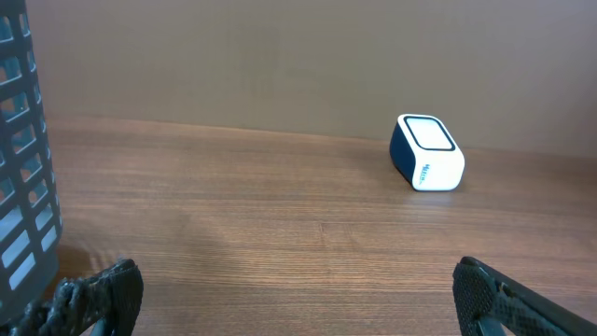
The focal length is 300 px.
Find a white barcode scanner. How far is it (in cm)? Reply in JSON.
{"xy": [427, 158], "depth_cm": 46.2}
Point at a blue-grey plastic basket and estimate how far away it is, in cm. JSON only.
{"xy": [30, 205], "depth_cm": 21.9}
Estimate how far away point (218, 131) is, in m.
0.594
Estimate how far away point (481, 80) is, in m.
0.599
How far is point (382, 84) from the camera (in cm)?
59.0
